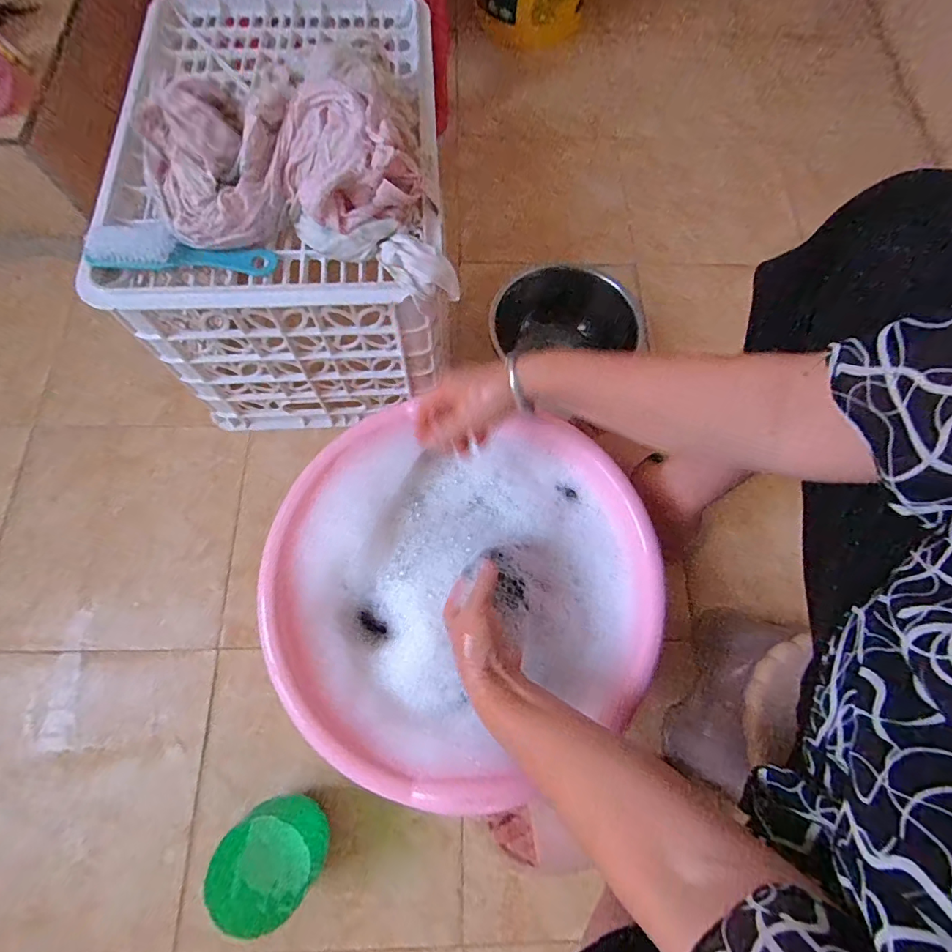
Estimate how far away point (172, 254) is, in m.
0.406
